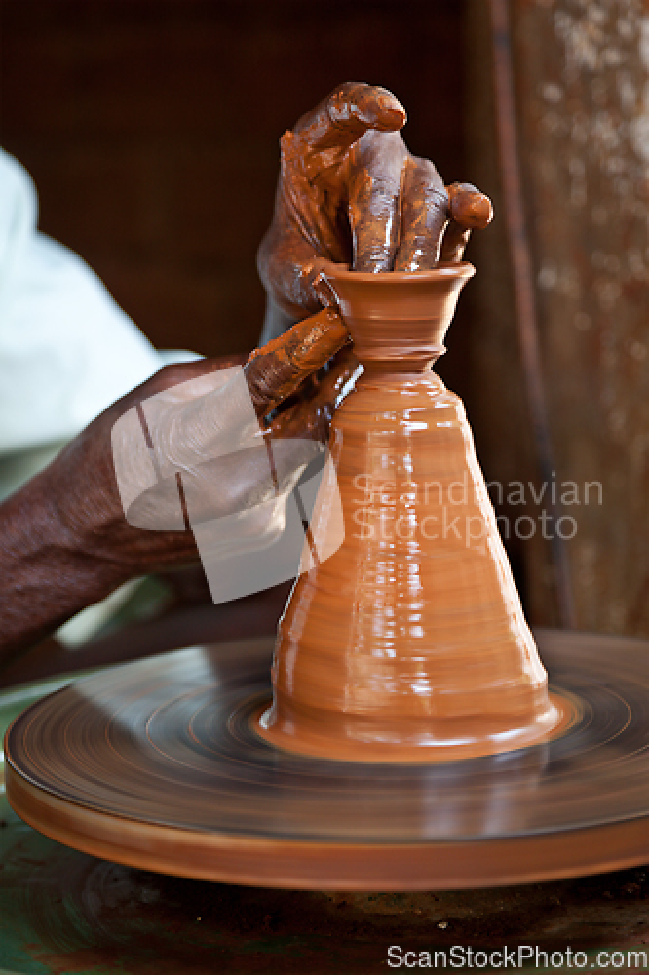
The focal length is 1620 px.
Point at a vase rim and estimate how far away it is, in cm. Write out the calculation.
Pixel: (396, 275)
Endpoints: (322, 273), (474, 272)
Size in pixels = √((474 − 322)² + (273 − 272)²) = 152 px
Physical size ≈ 8.9 cm
Distance from the camera = focal length × physical size / size in pixels = 1620 × 8.9 / 152 = 94.9 cm
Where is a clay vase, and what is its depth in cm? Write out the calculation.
Pixel: (404, 564)
Endpoints: (400, 275), (412, 759)
Size in pixels = √((412 − 400)² + (759 − 275)²) = 484 px
Physical size ≈ 28.4 cm
Distance from the camera = focal length × physical size / size in pixels = 1620 × 28.4 / 484 = 95.1 cm
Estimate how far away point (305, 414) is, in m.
1.09
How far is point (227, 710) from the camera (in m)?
1.04
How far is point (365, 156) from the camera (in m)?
1.03
